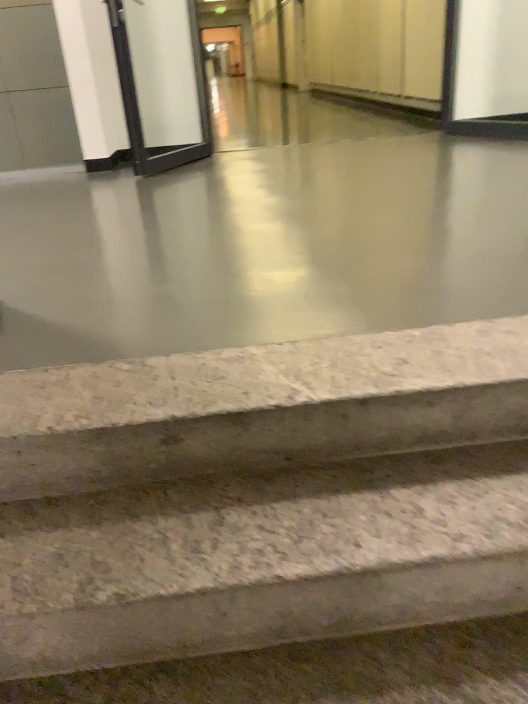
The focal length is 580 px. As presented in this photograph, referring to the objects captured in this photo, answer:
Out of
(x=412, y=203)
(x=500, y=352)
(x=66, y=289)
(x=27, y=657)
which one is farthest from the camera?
(x=412, y=203)

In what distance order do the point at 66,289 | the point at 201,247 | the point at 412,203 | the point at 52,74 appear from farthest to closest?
the point at 52,74 → the point at 412,203 → the point at 201,247 → the point at 66,289

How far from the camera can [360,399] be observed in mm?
1198

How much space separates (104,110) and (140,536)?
381 cm

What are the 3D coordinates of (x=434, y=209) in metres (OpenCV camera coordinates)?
(0.73, -0.58, 2.48)

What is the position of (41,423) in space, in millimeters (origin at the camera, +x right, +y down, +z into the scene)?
(-455, 163, 1195)

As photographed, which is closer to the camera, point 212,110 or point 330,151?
point 330,151

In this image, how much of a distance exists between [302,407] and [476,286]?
0.78 metres

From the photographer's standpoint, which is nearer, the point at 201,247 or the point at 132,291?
the point at 132,291

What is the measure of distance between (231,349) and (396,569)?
0.65 metres

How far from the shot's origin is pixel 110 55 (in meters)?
4.06

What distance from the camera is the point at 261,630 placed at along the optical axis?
1.03 meters

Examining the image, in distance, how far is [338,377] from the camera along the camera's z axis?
127 cm

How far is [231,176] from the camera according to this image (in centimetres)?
359

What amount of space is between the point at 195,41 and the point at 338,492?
4118mm

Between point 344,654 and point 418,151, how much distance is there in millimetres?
3608

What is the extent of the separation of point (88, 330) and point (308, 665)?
103 centimetres

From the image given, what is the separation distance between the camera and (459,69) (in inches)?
178

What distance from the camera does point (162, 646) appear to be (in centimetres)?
102

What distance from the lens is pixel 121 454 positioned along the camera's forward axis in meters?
1.18

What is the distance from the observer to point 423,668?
3.23ft

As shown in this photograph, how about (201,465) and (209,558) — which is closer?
(209,558)

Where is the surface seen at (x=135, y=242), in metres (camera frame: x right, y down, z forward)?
(-0.54, -0.43, 2.43)
